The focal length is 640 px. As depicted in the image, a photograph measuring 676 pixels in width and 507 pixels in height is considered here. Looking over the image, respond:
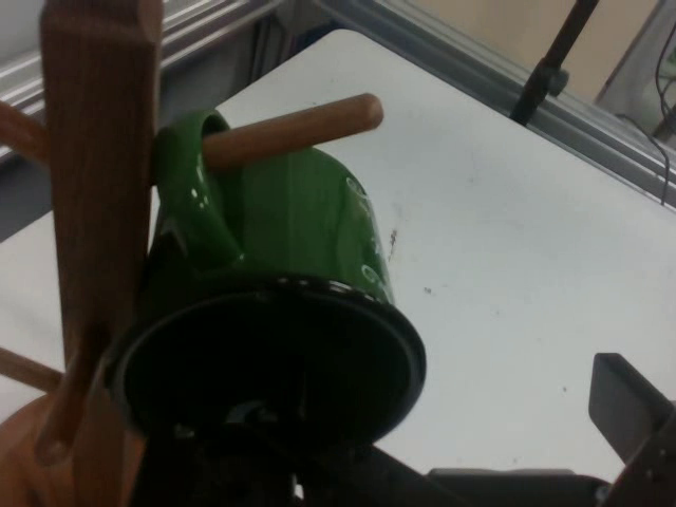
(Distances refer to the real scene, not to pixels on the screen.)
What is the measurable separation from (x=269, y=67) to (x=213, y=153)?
1.02m

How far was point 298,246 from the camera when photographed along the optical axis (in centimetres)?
17.4

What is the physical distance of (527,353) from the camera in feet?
1.76

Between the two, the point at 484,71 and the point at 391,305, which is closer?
the point at 391,305

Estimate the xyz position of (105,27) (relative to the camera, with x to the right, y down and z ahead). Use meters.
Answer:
(-0.048, -0.046, 0.132)

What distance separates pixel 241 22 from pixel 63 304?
2.545 feet

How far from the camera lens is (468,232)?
24.28 inches

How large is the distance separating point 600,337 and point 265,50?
0.78 m

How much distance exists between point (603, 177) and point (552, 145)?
0.07m

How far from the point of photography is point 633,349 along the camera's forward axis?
1.882ft

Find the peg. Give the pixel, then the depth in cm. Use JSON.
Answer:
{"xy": [296, 132], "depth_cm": 16.0}

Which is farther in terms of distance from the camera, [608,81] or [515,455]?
[608,81]

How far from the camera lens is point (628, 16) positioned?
0.91 metres

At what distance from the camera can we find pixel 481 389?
0.50m

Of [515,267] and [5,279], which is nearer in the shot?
[5,279]

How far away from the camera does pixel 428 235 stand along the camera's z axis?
23.60 inches

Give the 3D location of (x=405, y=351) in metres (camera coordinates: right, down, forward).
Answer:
(0.019, 0.028, 0.182)

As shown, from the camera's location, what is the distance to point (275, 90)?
683 mm
